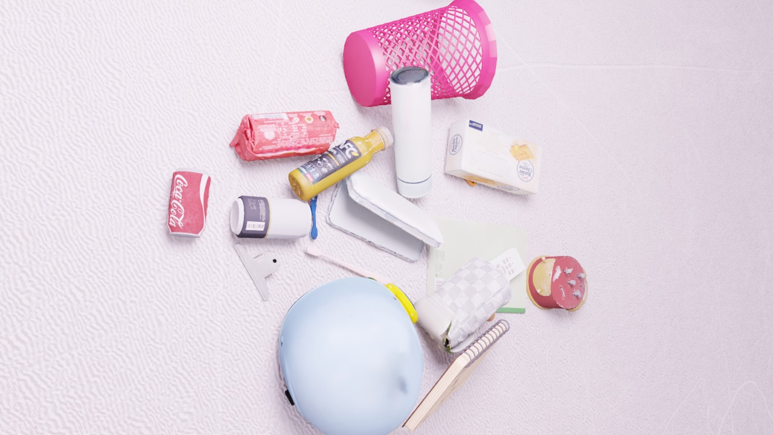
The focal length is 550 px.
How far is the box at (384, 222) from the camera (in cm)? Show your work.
Opposite edges: (333, 192), (441, 243)
Real span ≈ 21.4 cm
Span in pixels = √((441 - 333)² + (243 - 192)²) = 119 px
Distance = focal length × real span / span in pixels = 550 × 21.4 / 119 = 98.9 cm
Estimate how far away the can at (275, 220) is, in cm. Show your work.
Opposite edges: (229, 216), (311, 219)
Real span ≈ 12.9 cm
Span in pixels = √((311 - 229)² + (219 - 216)²) = 82 px
Distance = focal length × real span / span in pixels = 550 × 12.9 / 82 = 86.5 cm
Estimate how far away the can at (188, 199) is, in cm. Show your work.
Opposite edges: (192, 170), (184, 236)
Real span ≈ 9.7 cm
Span in pixels = √((192 - 184)² + (236 - 170)²) = 66 px
Distance = focal length × real span / span in pixels = 550 × 9.7 / 66 = 80.8 cm
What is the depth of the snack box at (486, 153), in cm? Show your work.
Opposite edges: (446, 143), (539, 172)
Real span ≈ 19.6 cm
Span in pixels = √((539 - 446)² + (172 - 143)²) = 97 px
Distance = focal length × real span / span in pixels = 550 × 19.6 / 97 = 111.1 cm
